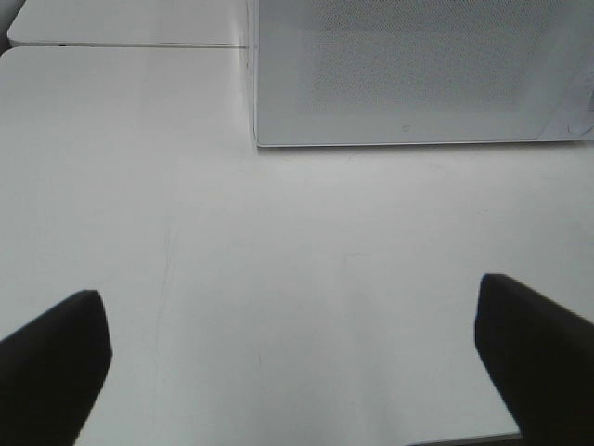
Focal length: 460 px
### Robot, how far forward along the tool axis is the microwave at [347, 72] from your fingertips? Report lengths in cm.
39.0 cm

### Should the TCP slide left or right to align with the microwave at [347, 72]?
Right

